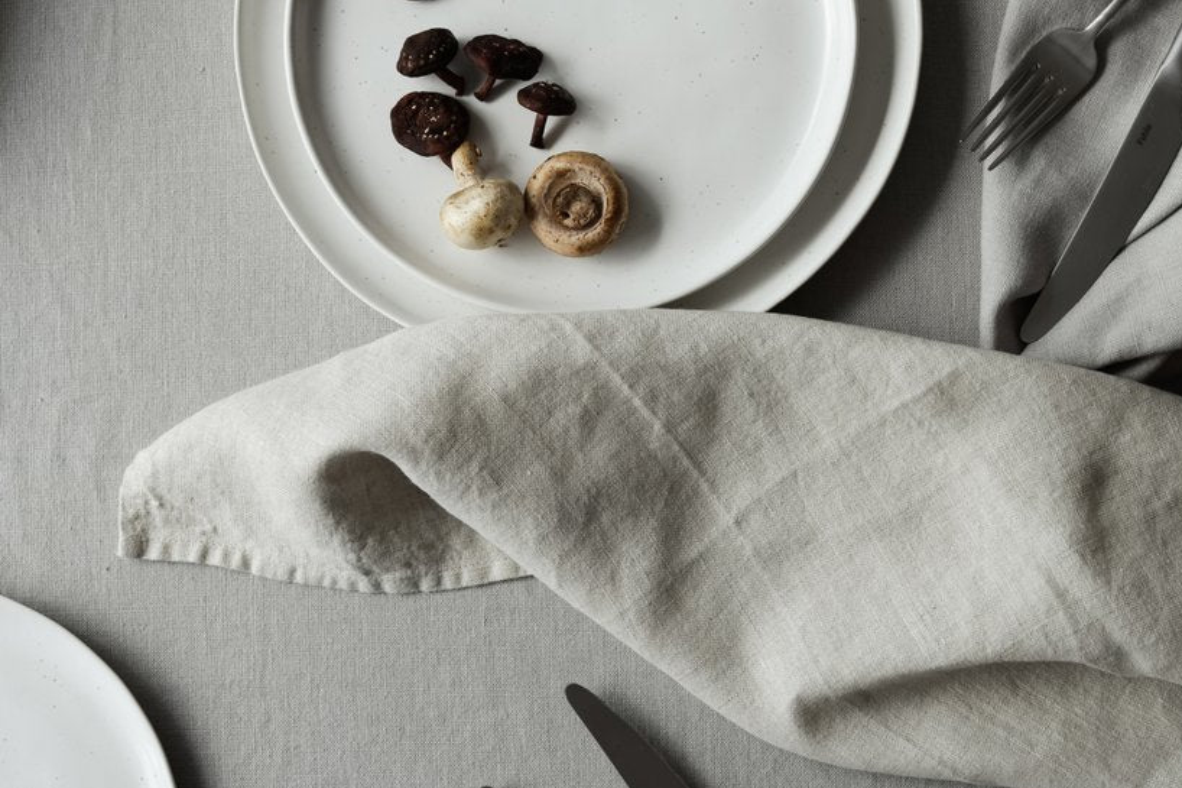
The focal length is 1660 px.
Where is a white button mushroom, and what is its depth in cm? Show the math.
Pixel: (479, 204)
Opposite edges: (464, 140), (490, 246)
Apparent size = √((490 − 464)² + (246 − 140)²) = 109 px
Physical size ≈ 4.4 cm
Depth = focal length × physical size ÷ apparent size = 1660 × 4.4 ÷ 109 = 67.0 cm
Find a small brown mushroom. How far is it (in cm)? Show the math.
Pixel: (575, 203)
Opposite edges: (541, 165), (609, 245)
Apparent size = √((609 − 541)² + (245 − 165)²) = 105 px
Physical size ≈ 4.3 cm
Depth = focal length × physical size ÷ apparent size = 1660 × 4.3 ÷ 105 = 68.0 cm
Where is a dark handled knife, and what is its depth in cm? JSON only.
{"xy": [1163, 103], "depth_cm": 66.7}
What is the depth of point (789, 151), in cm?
70.0
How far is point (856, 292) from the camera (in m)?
0.70
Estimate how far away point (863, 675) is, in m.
0.66
